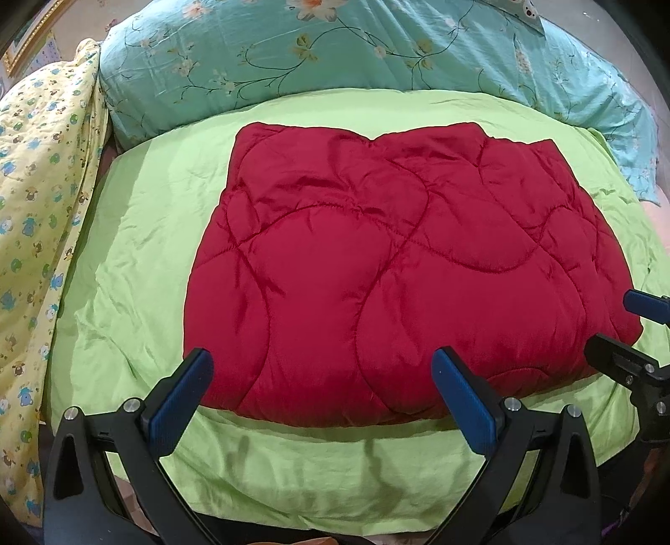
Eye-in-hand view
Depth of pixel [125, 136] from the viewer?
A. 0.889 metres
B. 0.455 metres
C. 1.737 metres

B. 0.455 metres

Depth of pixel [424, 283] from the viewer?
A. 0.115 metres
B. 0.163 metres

B. 0.163 metres

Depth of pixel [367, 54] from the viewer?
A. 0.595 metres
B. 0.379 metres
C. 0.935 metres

B. 0.379 metres

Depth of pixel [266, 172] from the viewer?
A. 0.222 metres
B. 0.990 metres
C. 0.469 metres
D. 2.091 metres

A. 0.222 metres

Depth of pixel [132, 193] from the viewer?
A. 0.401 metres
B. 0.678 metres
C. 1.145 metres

A. 0.401 metres

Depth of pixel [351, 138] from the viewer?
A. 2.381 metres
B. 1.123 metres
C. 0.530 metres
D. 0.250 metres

D. 0.250 metres

